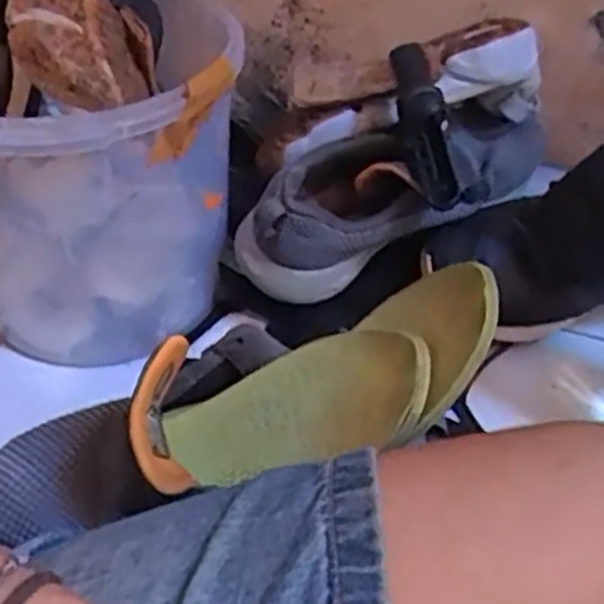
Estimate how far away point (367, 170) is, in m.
0.596
